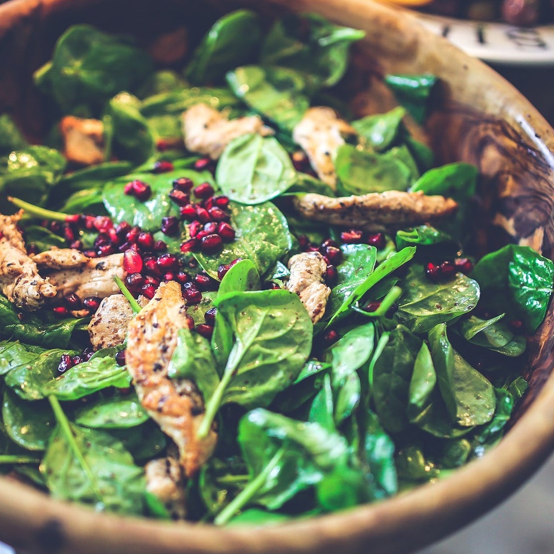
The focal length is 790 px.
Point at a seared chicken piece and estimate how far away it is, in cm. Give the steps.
Pixel: (157, 380)
Edge pixels: (155, 292), (190, 477)
Size in pixels = √((190 − 155)² + (477 − 292)²) = 188 px
Actual size ≈ 7.0 cm
Depth = focal length × actual size ÷ size in pixels = 790 × 7.0 ÷ 188 = 29.4 cm
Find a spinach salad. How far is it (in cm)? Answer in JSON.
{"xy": [219, 287], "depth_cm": 32.8}
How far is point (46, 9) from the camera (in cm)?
39.9
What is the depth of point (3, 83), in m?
0.398
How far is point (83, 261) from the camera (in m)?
0.354
